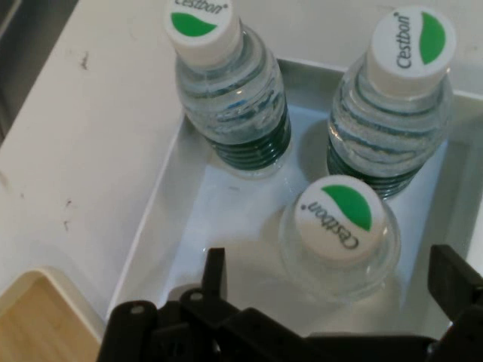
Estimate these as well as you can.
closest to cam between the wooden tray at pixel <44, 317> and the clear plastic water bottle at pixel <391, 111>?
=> The clear plastic water bottle.
